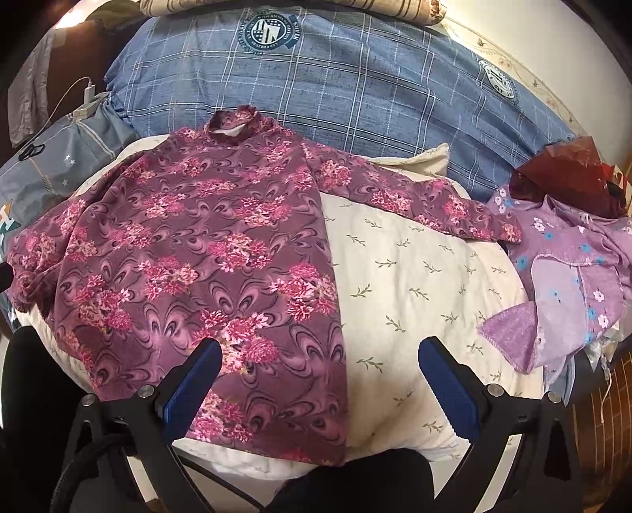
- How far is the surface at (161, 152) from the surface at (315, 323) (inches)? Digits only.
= 16.8
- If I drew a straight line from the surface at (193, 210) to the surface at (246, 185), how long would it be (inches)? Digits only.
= 3.8
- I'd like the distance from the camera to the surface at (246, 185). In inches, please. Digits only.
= 14.0
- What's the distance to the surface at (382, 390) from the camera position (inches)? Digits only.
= 8.2
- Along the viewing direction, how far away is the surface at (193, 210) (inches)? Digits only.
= 11.9
